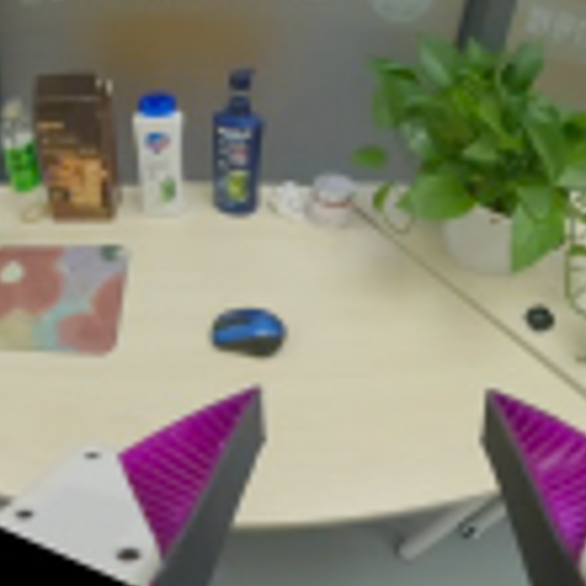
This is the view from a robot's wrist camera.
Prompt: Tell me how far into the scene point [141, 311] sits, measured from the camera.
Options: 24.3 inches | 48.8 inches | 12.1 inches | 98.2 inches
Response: 24.3 inches

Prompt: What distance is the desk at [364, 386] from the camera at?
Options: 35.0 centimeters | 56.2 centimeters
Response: 56.2 centimeters

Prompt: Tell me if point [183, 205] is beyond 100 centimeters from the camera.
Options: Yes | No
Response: No

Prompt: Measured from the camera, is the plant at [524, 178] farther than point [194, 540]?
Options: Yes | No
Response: Yes

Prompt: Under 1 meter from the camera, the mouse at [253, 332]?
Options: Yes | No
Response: Yes

